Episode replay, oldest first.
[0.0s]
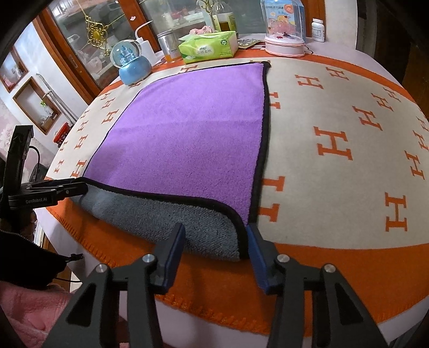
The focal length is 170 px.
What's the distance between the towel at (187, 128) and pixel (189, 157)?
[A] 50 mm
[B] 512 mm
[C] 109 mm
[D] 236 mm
A
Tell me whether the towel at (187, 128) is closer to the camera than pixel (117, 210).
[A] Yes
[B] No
B
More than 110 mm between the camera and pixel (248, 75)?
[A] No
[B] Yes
B
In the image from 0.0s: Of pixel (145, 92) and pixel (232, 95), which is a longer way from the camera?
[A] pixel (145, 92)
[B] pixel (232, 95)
A
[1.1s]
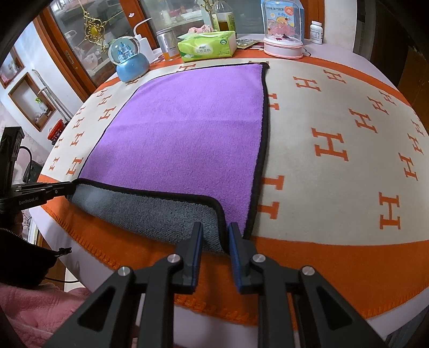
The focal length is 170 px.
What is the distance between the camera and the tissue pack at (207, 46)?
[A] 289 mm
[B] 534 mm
A
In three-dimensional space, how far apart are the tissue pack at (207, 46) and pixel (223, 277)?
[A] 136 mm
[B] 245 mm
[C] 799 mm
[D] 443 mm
D
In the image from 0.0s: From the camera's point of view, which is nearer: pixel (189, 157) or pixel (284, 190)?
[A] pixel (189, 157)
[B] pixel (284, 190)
B
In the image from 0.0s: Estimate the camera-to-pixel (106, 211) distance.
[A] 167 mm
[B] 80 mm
A
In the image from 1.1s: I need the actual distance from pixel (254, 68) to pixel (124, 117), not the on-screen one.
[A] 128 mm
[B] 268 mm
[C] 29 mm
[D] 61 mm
B
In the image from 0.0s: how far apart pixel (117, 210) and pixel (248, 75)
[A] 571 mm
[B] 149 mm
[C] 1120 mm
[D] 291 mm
D
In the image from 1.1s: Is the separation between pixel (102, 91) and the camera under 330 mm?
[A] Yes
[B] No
B
